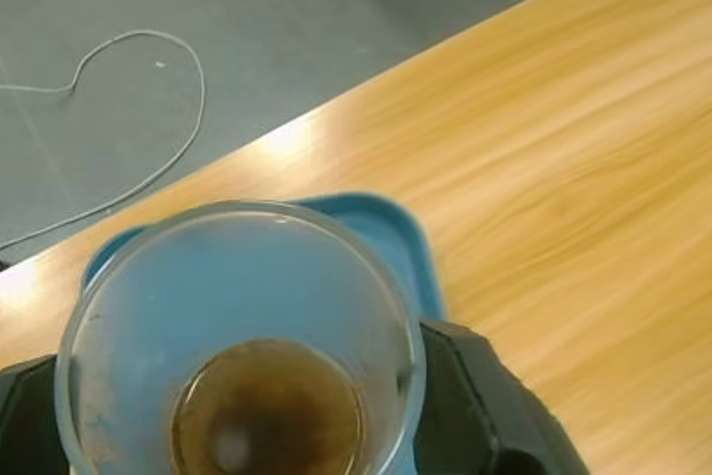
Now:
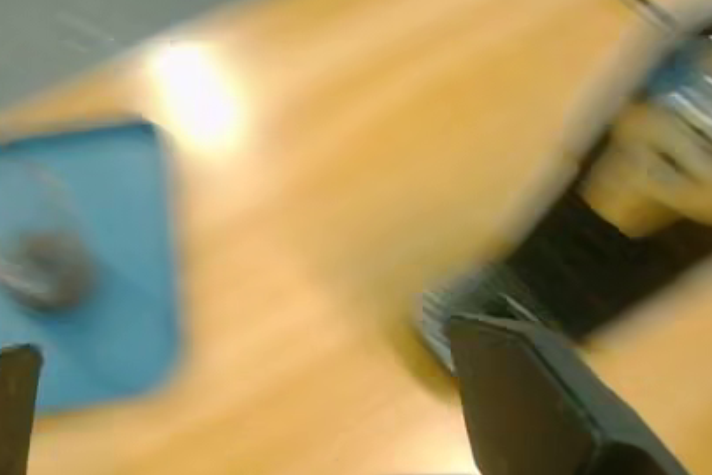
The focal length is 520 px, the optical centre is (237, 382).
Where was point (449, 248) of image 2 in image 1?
out of view
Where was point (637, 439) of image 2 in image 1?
on the gripper
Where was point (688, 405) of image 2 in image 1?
out of view
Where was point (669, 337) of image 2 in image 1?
out of view
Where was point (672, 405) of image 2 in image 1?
out of view
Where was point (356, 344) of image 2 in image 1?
out of view
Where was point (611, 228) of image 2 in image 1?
out of view
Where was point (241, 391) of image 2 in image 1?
out of view
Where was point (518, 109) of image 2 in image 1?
out of view
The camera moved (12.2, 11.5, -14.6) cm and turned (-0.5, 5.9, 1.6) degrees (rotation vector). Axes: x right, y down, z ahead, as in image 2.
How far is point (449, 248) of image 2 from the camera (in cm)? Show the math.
Match in image 1: out of view, so can't triangulate
Depth by eye ≈ 37.2 cm
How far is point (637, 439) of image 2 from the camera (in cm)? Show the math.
Match in image 1: it moves with the camera, so can't triangulate
Depth by eye ≈ 7.1 cm
